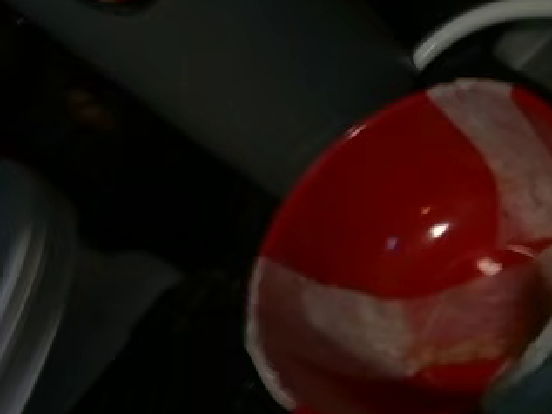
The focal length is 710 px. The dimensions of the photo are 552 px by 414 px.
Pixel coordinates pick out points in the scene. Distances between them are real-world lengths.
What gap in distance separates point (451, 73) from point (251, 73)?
114 mm

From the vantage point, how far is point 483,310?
25.7 centimetres

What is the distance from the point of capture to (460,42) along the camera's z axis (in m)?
0.37

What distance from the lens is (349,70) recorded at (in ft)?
1.10

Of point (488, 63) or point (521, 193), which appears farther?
point (488, 63)

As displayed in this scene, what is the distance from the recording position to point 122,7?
0.28m

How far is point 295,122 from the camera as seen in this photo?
0.34m

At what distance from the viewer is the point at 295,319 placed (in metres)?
0.26

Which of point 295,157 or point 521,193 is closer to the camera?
point 521,193

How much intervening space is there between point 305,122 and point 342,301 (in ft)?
0.32

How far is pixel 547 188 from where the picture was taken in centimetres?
23.4

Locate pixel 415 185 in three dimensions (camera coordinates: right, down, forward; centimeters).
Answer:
(5.4, -0.8, 27.4)

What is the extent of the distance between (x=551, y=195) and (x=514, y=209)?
0.02 m

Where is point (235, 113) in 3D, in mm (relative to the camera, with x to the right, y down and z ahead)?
(-18, -42, 327)

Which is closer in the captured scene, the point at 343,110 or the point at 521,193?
the point at 521,193

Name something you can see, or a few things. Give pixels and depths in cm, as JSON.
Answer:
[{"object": "bowl", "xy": [417, 265], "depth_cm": 27.8}]

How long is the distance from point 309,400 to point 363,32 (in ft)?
0.63

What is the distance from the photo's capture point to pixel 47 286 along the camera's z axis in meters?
0.28
